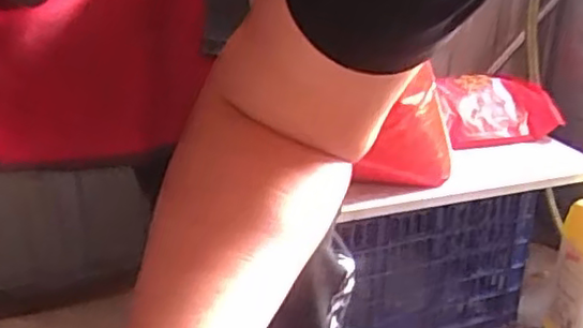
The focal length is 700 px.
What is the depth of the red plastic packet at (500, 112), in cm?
116.0
